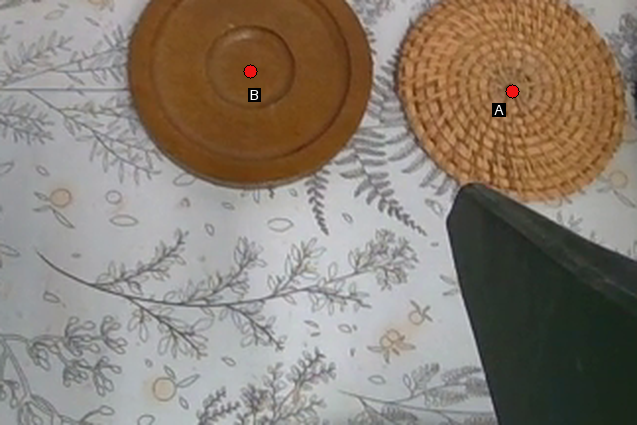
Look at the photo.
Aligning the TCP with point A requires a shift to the right.
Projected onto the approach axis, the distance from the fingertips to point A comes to 14.8 cm.
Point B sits 19.8 cm from the gripper's fingertips.
